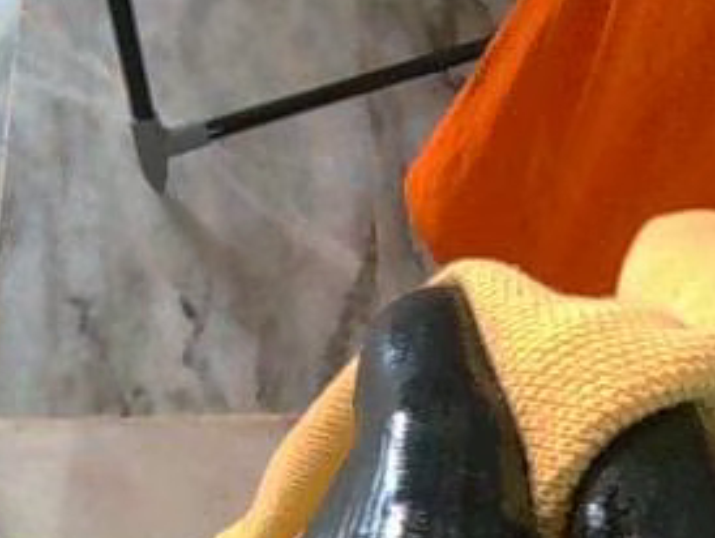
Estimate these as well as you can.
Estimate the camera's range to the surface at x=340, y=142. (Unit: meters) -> Somewhere near 0.960 meters.
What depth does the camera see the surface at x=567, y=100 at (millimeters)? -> The surface at x=567, y=100 sits about 567 millimeters away.
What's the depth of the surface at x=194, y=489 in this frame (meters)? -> The camera is 0.786 meters from the surface at x=194, y=489.
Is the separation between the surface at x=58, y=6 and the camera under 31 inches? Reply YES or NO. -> NO.
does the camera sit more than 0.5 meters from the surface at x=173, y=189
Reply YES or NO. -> YES.
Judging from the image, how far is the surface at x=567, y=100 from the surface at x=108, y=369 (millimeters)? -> I get 428 millimeters.
